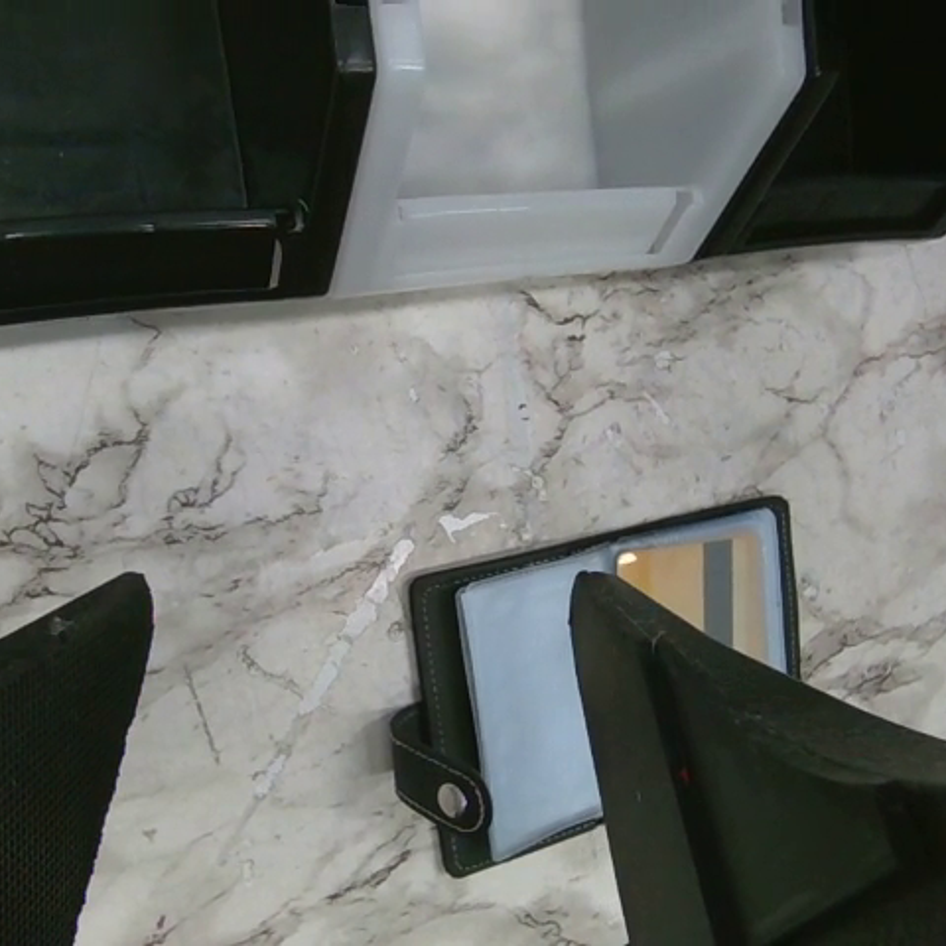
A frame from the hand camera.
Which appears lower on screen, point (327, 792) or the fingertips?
Point (327, 792).

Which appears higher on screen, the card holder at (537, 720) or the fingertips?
The fingertips.

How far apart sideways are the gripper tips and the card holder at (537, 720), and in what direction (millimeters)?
right 52

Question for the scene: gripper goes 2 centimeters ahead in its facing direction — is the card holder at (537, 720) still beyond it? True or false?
True.

